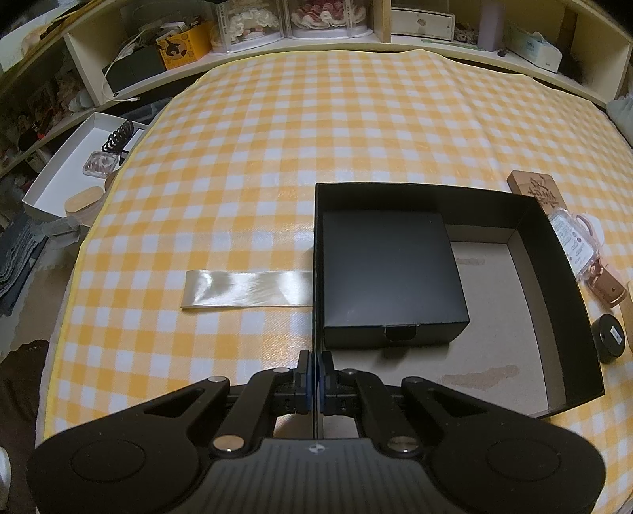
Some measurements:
camera range to pixel <164, 326> ... 23 cm
depth at pixel <450, 360> ... 21 cm
pixel <337, 272> or pixel <249, 229> nearer camera ... pixel <337, 272>
pixel <294, 129> depth value ... 33 cm
lens-to-pixel <491, 221> distance ... 23 cm
pixel <404, 220> distance to camera ... 22 cm
